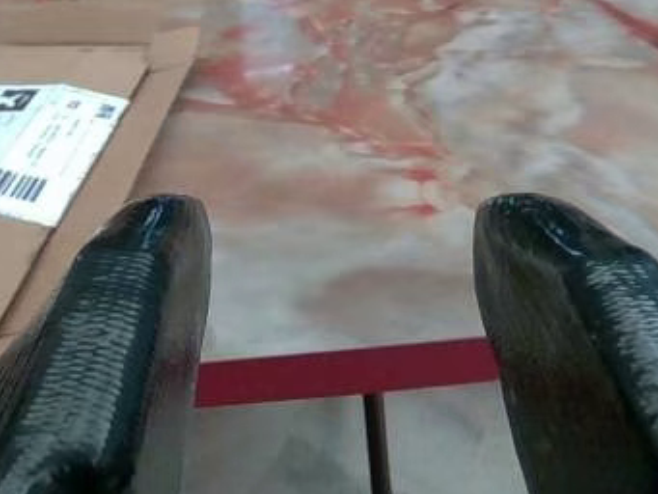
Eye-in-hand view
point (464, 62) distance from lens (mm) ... 393
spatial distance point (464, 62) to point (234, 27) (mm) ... 137
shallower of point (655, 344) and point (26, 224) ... point (655, 344)
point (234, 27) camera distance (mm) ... 443
